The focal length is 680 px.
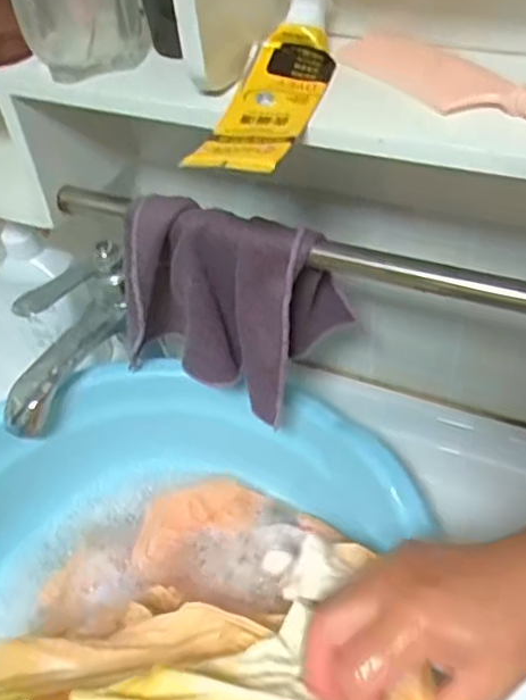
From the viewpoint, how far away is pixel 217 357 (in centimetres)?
49.1

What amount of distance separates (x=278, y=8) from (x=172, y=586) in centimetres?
43.5

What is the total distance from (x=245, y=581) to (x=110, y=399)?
0.183m

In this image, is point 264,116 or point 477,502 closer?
point 264,116

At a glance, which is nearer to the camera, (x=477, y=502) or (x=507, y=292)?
(x=507, y=292)

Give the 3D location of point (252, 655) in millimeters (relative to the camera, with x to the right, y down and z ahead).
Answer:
(-5, 169, 392)

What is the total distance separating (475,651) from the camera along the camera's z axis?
1.051 feet

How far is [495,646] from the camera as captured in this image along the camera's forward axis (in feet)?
1.057

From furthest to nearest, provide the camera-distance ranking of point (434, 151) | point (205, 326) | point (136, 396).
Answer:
1. point (136, 396)
2. point (205, 326)
3. point (434, 151)

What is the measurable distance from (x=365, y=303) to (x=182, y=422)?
0.614ft

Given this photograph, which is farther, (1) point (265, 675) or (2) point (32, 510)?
(2) point (32, 510)

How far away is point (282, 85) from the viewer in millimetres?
363

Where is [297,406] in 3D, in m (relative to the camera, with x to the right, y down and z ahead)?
(0.028, 0.045, 0.557)

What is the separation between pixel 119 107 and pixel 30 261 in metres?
0.259

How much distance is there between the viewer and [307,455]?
1.869ft

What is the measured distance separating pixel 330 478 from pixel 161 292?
20.3 centimetres

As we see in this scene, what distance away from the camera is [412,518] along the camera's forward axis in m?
0.504

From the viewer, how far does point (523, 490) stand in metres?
0.595

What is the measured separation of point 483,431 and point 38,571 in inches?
15.67

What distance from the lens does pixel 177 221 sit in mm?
451

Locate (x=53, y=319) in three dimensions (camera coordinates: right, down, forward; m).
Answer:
(-0.197, -0.029, 0.647)

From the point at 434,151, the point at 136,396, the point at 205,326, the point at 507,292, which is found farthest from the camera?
the point at 136,396

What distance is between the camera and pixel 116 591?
0.559 metres
